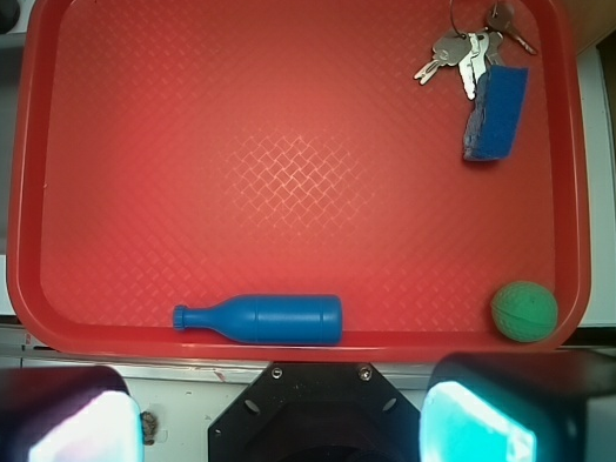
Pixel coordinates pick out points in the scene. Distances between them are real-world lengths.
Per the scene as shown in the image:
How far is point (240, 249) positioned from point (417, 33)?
0.22 metres

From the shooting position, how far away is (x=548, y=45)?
0.31m

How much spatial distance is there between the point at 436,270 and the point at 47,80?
13.20 inches

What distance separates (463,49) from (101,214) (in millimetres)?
303

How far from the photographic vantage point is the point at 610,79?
0.31 meters

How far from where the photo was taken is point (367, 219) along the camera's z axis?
29.3 centimetres

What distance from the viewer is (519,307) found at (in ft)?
0.90

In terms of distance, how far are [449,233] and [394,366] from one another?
0.11 m

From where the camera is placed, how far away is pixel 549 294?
0.926 feet

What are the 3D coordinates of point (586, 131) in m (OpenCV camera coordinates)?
(0.220, -0.079, 0.312)

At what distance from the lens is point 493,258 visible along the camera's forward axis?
0.30 meters

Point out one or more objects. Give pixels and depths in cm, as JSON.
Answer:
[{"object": "green ball", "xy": [526, 310], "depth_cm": 27.4}, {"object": "blue toy bottle", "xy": [260, 317], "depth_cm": 25.6}, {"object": "keys", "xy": [475, 47], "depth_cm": 30.6}, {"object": "sponge", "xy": [496, 113], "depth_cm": 28.4}]

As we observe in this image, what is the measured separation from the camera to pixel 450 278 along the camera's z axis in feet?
0.96

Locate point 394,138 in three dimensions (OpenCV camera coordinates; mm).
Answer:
(65, -70, 300)

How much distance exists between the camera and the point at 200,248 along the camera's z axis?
0.28 m
